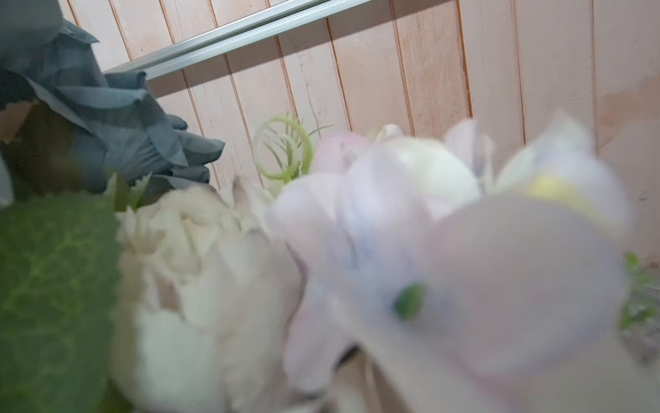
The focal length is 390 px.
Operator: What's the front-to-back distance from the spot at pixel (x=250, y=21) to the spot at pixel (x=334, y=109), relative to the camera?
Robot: ~0.083 meters
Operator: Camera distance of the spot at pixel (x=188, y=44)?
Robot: ~0.450 meters
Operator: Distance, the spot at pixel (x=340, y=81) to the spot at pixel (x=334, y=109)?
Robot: ~0.034 meters
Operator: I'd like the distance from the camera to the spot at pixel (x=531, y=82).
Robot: ~0.491 meters
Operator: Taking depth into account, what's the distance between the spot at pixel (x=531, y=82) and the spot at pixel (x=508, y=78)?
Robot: ~0.024 meters
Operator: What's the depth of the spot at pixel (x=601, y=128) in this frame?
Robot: ~0.506 meters
